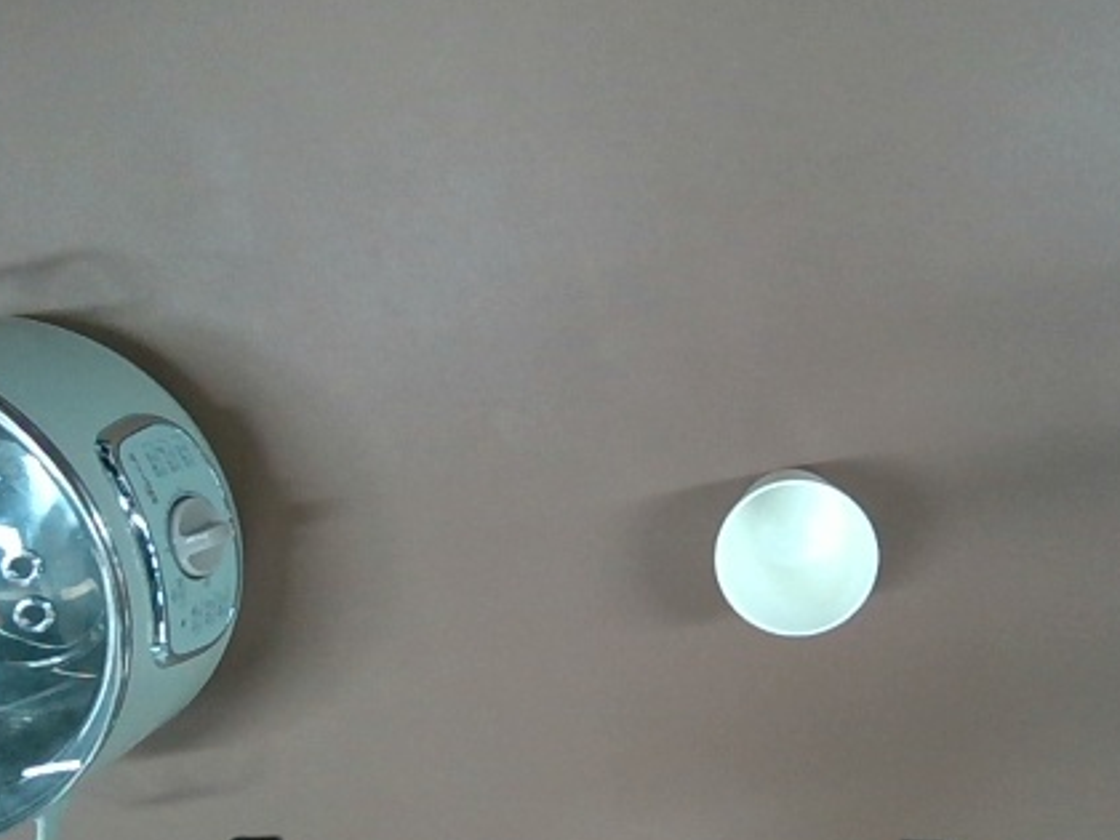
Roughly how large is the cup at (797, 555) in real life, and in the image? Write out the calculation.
True span ≈ 8.0 cm
Edge pixels: (746, 620), (846, 495)
Span in the image = √((846 − 746)² + (620 − 495)²) = 160 px
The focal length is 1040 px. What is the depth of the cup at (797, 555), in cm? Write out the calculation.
Distance = focal length × true span ÷ span in the image = 1040 × 8.0 ÷ 160 = 52.0 cm
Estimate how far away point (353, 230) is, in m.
0.551
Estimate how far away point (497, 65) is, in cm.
52.9
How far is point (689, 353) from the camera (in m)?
0.557
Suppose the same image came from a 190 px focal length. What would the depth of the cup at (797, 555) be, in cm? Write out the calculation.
Distance = focal length × true span ÷ span in the image = 190 × 8.0 ÷ 160 = 9.5 cm
